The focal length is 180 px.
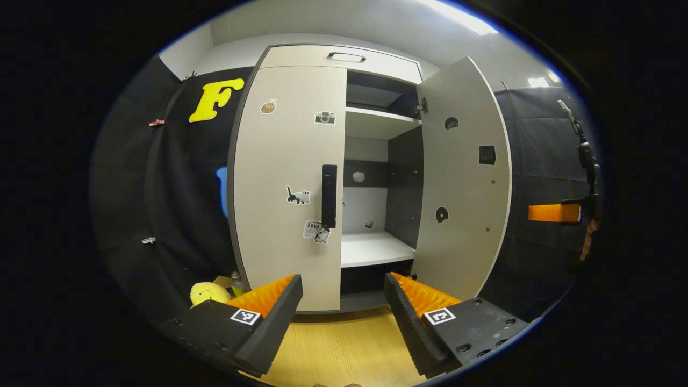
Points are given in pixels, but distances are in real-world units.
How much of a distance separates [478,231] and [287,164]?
43.1cm

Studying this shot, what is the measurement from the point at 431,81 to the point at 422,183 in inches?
13.76

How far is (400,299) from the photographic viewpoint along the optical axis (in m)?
0.096

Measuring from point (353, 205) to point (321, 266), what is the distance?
368mm

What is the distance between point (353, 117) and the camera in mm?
456

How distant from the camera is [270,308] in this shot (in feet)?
0.273

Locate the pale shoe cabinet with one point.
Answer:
(344, 56)

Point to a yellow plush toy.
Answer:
[209,293]

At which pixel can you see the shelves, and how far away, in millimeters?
(373,248), 542 millimeters

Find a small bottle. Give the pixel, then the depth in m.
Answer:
[236, 280], 0.459 m

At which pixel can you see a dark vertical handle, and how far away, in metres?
(329, 196), 0.346 metres

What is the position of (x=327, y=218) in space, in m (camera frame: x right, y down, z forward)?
(-0.033, 0.054, 0.350)

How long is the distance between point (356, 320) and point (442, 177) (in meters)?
0.637

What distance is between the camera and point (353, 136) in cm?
67.1

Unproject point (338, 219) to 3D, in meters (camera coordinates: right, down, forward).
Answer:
(-0.009, 0.061, 0.387)

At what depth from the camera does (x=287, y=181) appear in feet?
1.178

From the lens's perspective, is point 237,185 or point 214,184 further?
point 214,184

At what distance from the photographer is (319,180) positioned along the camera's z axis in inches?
14.64

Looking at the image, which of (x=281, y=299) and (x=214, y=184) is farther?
(x=214, y=184)

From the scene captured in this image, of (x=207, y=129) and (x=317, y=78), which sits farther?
(x=207, y=129)

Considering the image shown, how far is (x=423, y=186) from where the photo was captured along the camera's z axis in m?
0.440

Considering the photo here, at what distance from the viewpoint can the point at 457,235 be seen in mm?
311
